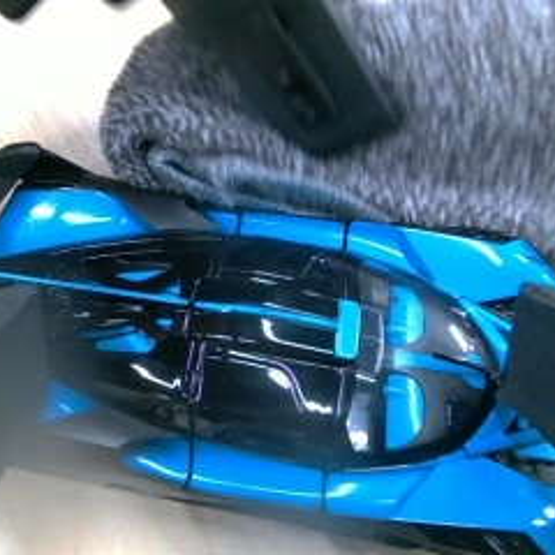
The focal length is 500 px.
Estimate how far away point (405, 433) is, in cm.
9.3
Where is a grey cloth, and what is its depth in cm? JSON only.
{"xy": [553, 146], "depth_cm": 10.7}
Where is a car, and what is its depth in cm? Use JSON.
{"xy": [276, 343], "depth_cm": 9.1}
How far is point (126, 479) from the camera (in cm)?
9.4
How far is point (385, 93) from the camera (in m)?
0.11
